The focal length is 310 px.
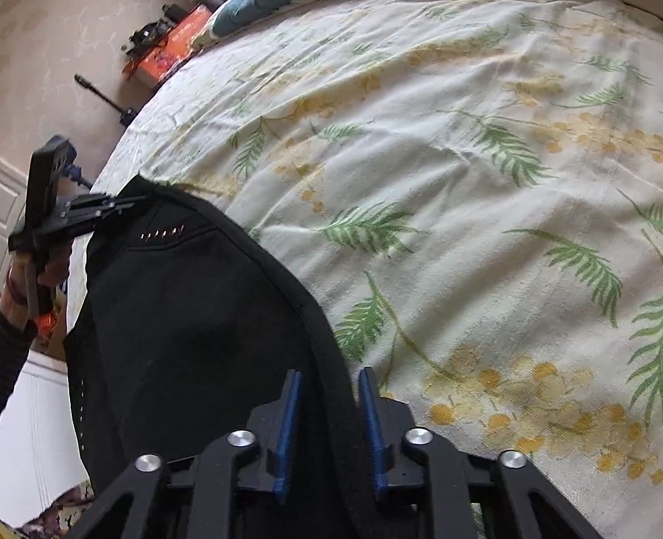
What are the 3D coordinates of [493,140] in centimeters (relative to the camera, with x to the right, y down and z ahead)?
(8.1, -6.7, 13.3)

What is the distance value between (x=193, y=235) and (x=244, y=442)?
0.608ft

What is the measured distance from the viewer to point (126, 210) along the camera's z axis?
290 mm

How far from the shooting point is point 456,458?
6.3 cm

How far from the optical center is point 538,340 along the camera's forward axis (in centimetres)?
9.1

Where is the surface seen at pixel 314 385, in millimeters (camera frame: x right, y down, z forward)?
(-7, 48, 122)

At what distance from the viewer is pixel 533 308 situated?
9.6cm

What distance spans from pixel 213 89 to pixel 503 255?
451mm

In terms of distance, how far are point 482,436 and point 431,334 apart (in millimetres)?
44

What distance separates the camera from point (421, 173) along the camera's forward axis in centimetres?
14.5

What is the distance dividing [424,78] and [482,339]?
17.1 cm

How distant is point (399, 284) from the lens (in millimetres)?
127

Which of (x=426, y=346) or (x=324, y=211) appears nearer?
(x=426, y=346)

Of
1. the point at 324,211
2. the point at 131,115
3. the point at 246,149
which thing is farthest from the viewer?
the point at 131,115

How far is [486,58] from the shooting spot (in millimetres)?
157

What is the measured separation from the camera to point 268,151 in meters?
0.224

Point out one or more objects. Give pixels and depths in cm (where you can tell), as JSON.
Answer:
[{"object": "orange box", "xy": [174, 41]}, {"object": "pants", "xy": [185, 327], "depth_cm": 17.3}]

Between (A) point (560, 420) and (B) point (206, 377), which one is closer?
(A) point (560, 420)
